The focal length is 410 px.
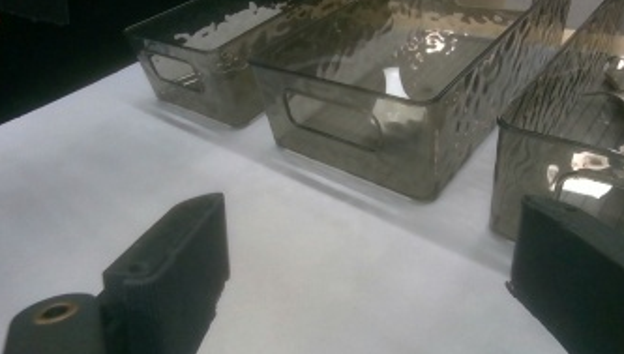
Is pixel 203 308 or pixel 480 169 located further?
pixel 480 169

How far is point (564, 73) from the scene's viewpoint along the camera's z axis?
25.1 centimetres

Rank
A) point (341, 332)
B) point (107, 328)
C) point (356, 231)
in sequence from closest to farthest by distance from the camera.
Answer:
point (107, 328), point (341, 332), point (356, 231)

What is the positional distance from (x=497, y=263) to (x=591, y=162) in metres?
0.077

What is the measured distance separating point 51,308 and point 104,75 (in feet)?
1.969

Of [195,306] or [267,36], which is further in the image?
[267,36]

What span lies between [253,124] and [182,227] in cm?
31.1

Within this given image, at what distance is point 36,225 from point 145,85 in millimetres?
225

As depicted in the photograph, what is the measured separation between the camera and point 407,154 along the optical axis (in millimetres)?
245

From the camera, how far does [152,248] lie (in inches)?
2.87

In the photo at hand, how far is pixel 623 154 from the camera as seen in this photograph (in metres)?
0.158

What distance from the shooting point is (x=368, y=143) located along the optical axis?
0.265 m

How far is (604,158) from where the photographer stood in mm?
162

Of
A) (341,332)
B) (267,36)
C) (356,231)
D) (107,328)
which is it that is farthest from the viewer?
(267,36)

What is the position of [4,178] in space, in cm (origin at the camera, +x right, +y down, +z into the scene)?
(-28.5, 0.2, 39.1)

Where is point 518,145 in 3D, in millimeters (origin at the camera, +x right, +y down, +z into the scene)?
(97, -15, 187)

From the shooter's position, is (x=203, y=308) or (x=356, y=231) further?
(x=356, y=231)

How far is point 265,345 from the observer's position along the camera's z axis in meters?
0.210

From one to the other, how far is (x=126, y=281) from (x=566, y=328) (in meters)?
0.080

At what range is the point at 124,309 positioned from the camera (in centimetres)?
6.4

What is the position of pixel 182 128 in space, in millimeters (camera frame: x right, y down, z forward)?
(-124, -47, 403)

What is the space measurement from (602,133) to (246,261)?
0.265 metres

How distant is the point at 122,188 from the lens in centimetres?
34.5
